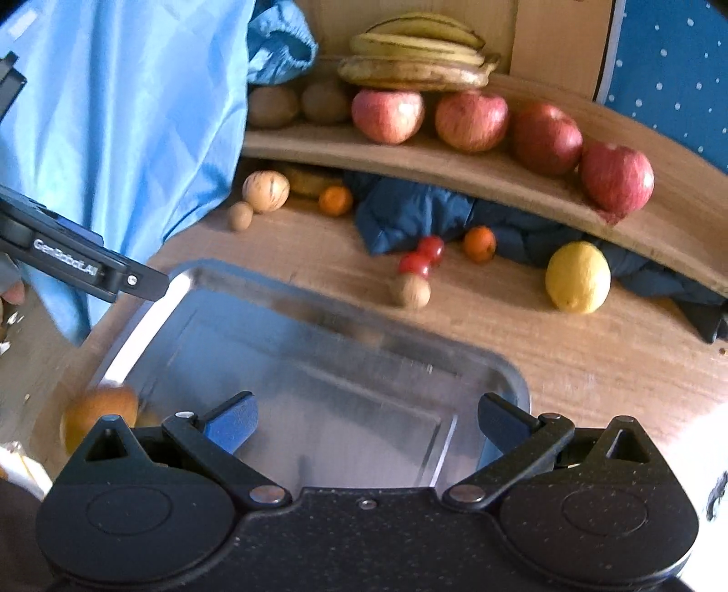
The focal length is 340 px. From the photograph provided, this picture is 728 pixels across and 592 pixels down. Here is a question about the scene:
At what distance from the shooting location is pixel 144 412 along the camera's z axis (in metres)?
0.21

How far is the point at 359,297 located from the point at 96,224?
244 millimetres

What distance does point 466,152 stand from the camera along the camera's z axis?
27.1cm

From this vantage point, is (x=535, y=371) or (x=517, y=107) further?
(x=517, y=107)

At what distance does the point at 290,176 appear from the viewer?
0.33 meters

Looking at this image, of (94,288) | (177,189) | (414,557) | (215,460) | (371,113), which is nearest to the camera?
(414,557)

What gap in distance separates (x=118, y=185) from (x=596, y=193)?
41.4 cm

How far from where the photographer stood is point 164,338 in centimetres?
24.2

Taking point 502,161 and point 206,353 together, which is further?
point 502,161

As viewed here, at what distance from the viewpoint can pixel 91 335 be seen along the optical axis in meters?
0.24

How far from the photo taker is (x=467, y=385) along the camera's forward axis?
8.49 inches

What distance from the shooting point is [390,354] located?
9.10 inches

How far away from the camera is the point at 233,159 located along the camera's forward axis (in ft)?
1.00

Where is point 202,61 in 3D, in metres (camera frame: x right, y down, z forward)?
(-0.161, -0.242, 0.233)

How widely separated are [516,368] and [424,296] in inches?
3.24

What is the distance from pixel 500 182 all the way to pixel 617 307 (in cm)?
15.5

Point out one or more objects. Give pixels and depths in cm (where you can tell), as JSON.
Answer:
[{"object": "dark blue cloth", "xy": [410, 214], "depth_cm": 28.0}, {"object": "pale striped fruit", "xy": [266, 191], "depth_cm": 30.5}, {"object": "blurred orange-brown fruit", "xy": [98, 410]}, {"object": "small brown fruit", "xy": [412, 292], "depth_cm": 24.2}, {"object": "steel tray", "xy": [291, 296], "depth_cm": 24.7}, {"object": "lemon", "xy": [578, 278], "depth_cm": 21.7}]

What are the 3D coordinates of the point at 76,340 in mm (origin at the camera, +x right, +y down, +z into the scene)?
(-346, 32, 293)
